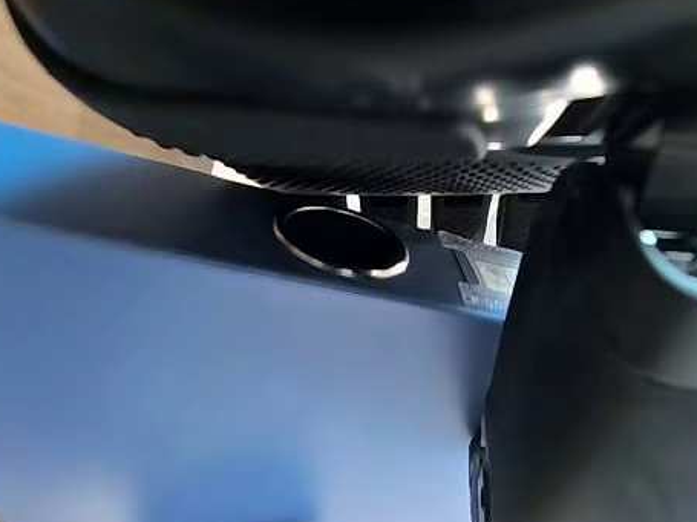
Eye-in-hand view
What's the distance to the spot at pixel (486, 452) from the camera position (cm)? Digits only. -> 6.4
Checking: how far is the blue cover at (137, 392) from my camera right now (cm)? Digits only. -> 10.9
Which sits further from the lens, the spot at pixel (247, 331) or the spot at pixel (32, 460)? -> spot at pixel (32, 460)
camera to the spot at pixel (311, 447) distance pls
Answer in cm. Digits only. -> 11.2
